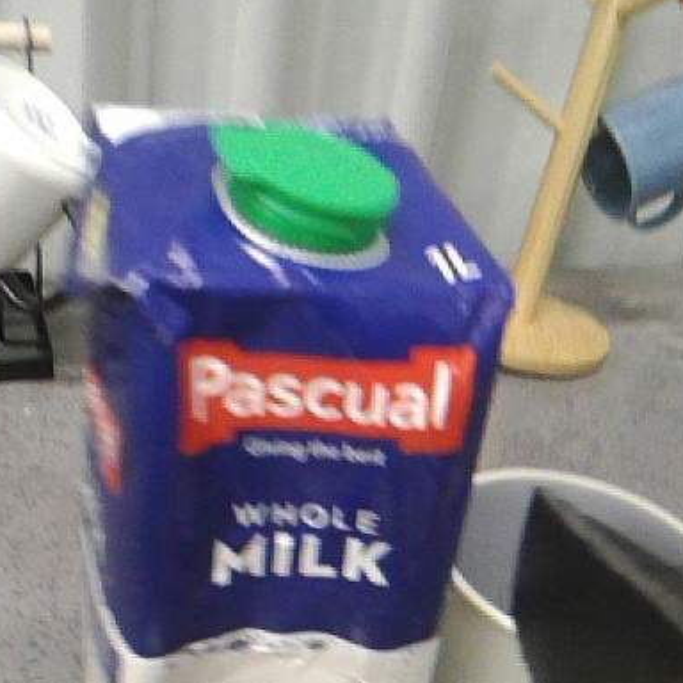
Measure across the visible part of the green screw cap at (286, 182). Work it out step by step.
Actual size ≈ 3.2 cm
Edge pixels: (224, 165), (392, 213)
Size in the image = √((392 − 224)² + (213 − 165)²) = 175 px
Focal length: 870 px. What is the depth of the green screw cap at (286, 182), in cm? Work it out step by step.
Distance = focal length × actual size / size in the image = 870 × 3.2 / 175 = 15.9 cm
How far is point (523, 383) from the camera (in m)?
0.56
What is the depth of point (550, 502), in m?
0.10
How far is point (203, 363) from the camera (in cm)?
15.1
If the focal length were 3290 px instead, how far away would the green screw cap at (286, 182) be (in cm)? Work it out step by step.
Distance = focal length × actual size / size in the image = 3290 × 3.2 / 175 = 60.2 cm
